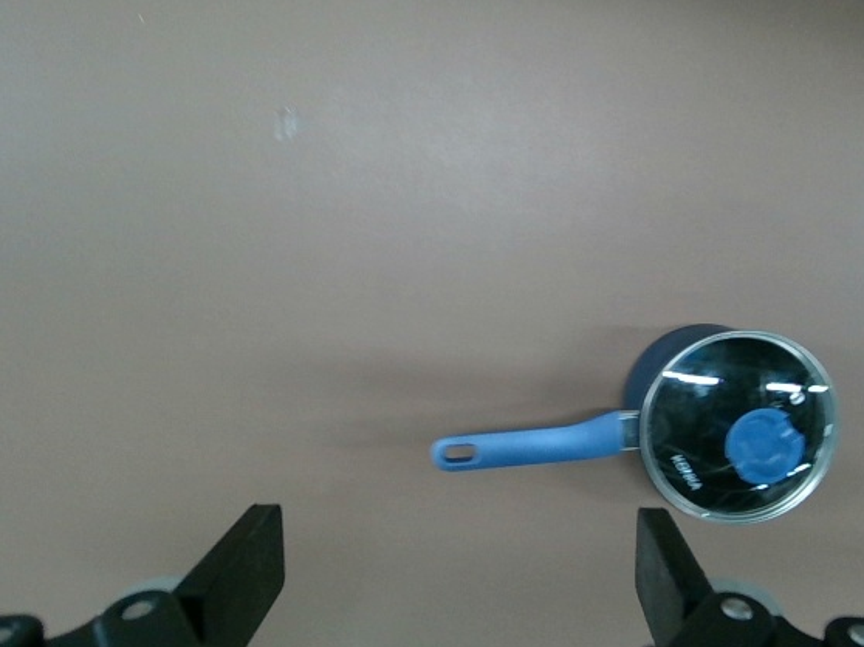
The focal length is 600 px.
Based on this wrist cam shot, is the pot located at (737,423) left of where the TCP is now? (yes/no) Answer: no
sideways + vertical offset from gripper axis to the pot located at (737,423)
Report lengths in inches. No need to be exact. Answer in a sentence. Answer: It's 8 inches to the right and 3 inches down.
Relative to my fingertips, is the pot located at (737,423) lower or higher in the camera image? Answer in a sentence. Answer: In the camera image, the pot located at (737,423) appears higher than the fingertips.
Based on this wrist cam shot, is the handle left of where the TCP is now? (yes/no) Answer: no
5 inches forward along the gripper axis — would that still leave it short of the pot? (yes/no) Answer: yes
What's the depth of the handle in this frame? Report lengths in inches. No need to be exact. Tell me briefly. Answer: 19 inches from the camera.
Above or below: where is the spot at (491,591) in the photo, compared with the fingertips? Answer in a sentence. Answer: The spot at (491,591) appears below the fingertips in the photo.
